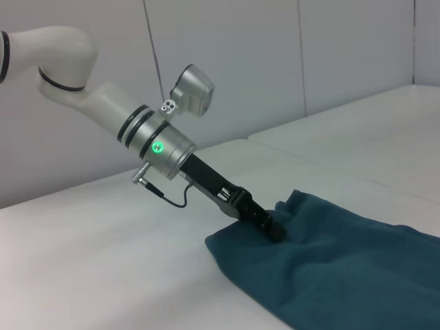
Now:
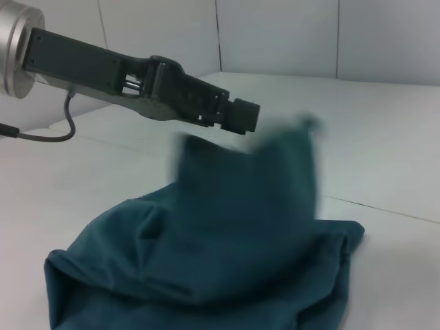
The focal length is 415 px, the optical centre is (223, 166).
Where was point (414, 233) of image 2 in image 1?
out of view
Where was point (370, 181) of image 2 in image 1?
out of view
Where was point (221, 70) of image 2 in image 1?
[412, 82]
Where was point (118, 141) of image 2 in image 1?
[312, 157]
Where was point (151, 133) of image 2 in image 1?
[343, 150]
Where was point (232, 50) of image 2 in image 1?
[428, 62]
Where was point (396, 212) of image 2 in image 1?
out of view
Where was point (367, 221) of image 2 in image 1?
out of view
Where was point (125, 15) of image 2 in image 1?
[322, 34]
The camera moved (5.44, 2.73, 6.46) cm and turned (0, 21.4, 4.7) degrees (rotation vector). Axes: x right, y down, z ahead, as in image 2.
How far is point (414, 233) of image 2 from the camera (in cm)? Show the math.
Match in image 1: out of view, so can't triangulate
Depth ≈ 42.3 cm
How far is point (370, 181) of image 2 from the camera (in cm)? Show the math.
Match in image 1: out of view, so can't triangulate
Depth ≈ 53.7 cm
